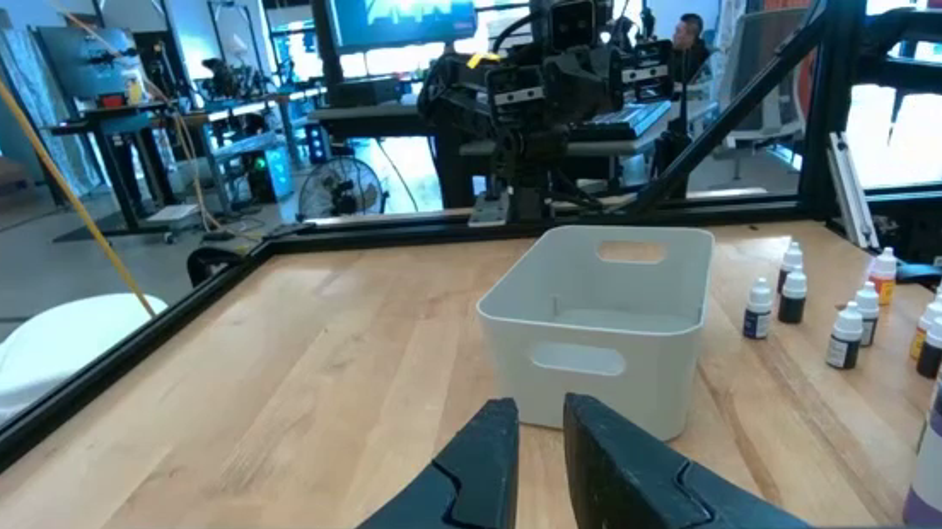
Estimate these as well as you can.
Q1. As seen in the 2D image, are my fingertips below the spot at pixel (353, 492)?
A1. No

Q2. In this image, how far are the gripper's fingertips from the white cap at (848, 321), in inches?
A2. About 14.7 inches

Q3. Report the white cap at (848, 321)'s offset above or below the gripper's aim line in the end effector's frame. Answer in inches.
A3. Down by 3.2 inches

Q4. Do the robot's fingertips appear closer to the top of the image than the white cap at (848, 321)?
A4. No

